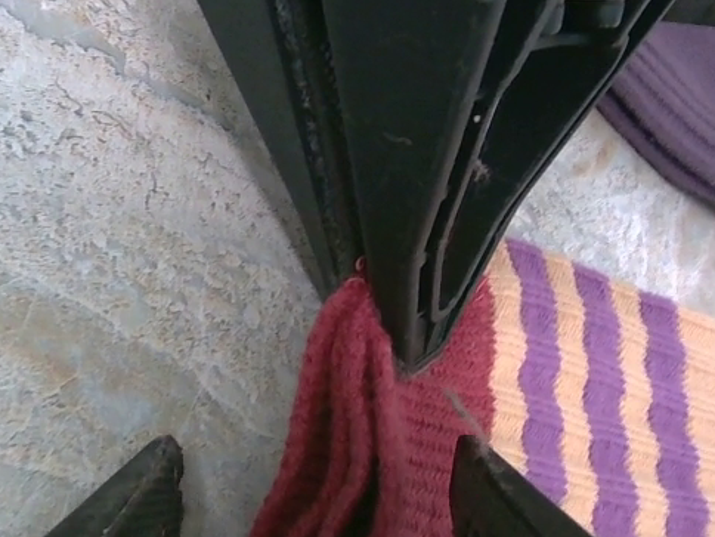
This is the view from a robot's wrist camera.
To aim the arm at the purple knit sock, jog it 5 in to the right and 1 in up.
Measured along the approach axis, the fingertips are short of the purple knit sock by 5 in.
